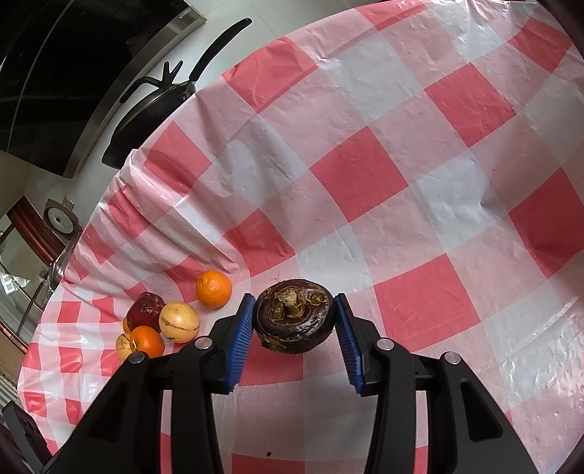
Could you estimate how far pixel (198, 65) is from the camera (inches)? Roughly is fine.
Estimated at 13 in.
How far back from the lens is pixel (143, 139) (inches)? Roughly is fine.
15 in, roughly.
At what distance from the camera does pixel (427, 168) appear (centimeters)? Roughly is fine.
The camera is 14 cm from pixel (427, 168).
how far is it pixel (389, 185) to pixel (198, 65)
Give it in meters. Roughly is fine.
About 0.44 m apart.
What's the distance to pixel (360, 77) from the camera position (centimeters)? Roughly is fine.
Estimated at 13 cm.
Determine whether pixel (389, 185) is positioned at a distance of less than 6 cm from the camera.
Nope.
